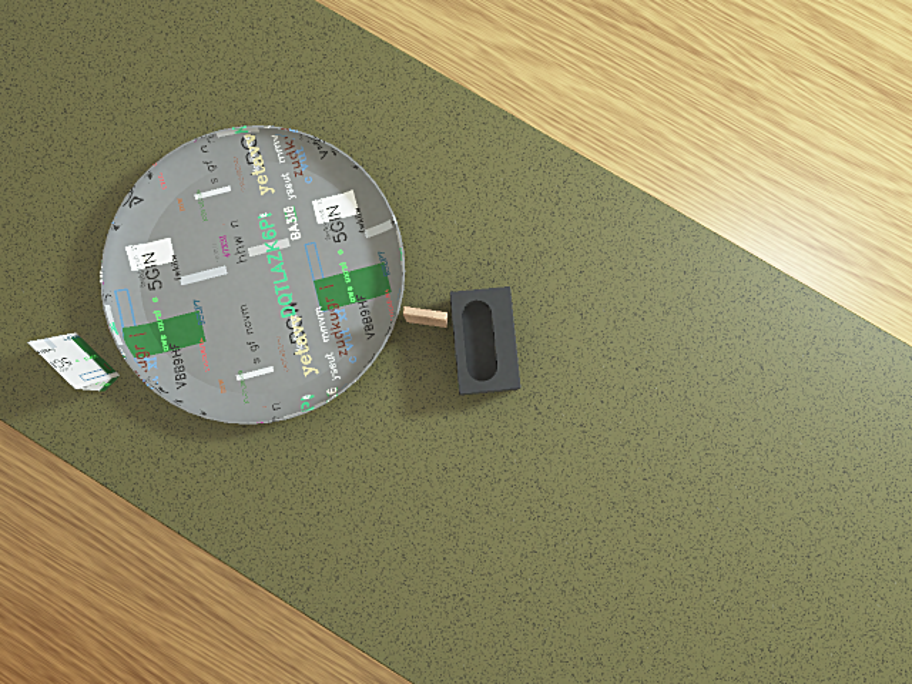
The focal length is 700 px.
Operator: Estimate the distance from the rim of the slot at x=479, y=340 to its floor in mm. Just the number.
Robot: 14
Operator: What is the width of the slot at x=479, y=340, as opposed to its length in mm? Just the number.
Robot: 27
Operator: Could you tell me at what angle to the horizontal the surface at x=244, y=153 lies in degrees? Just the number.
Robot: 22
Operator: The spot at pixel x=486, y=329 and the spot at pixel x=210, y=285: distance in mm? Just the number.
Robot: 264
